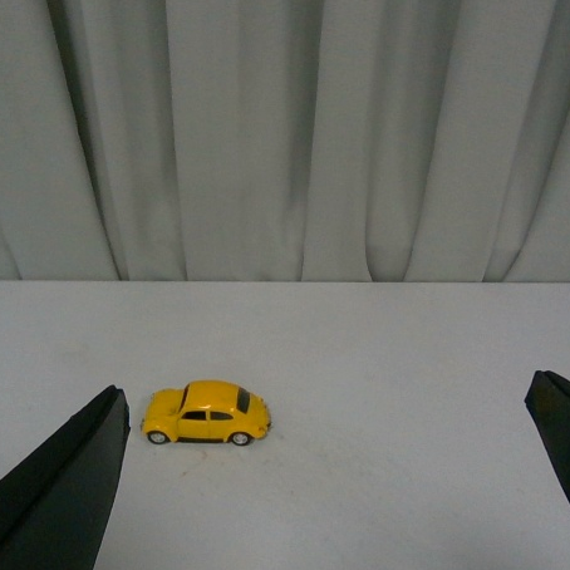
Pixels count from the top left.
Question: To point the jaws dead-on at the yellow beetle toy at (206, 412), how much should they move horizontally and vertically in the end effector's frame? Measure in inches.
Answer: left by 2.1 / down by 7.9

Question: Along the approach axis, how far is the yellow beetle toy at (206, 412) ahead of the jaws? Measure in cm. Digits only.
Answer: 19.2

